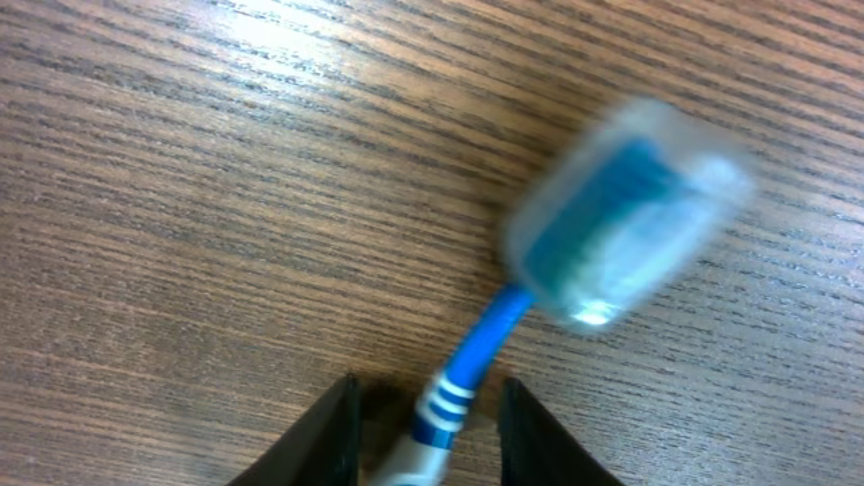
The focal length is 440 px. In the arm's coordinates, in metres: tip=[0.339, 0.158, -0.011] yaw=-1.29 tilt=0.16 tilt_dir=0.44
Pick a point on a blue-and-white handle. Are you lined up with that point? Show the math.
Blue-and-white handle: pixel (415, 465)
Going straight down, the gripper lands at: (428, 399)
Error right in the image ≈ -0.003 m
Error up in the image ≈ -0.017 m
Image right, in the arm's axes = (cos(yaw), sin(yaw)) = (cos(-1.29), sin(-1.29)) = (0.277, -0.961)
Image up, in the arm's axes = (-sin(yaw), cos(yaw)) = (0.961, 0.277)
Move = error right · image right + error up · image up = -0.003 · (0.277, -0.961) + (-0.017) · (0.961, 0.277) = (-0.017, -0.002) m
Target = tip + move = (0.339, 0.158) + (-0.017, -0.002) = (0.322, 0.156) m
Distance to move = √((-0.017)² + (-0.002)²) = 0.017 m
Lined up (within 0.02 m)? 0.017 < 0.02, so yes
